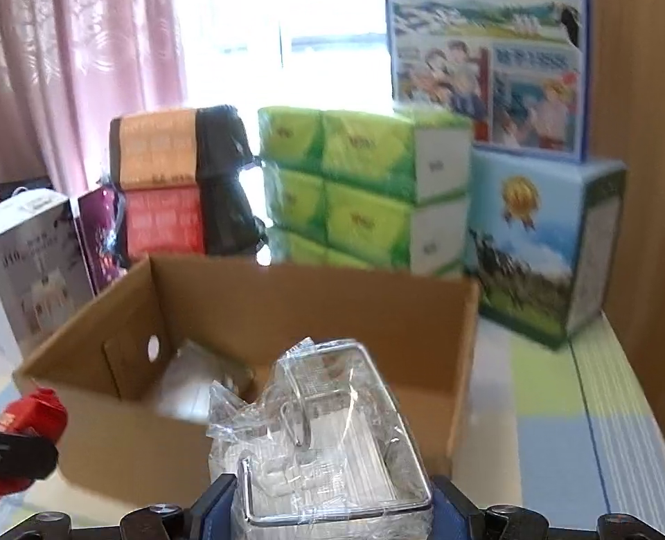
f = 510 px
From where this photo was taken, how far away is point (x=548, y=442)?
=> Point (x=548, y=442) sits about 0.417m away.
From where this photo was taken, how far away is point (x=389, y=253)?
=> Point (x=389, y=253) sits about 0.522m away.
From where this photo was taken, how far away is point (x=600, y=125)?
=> Point (x=600, y=125) sits about 0.586m away.
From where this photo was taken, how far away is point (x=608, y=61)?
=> Point (x=608, y=61) sits about 0.548m away.
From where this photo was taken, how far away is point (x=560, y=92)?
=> Point (x=560, y=92) sits about 0.480m away.
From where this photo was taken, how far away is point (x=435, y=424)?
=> Point (x=435, y=424) sits about 0.451m away.
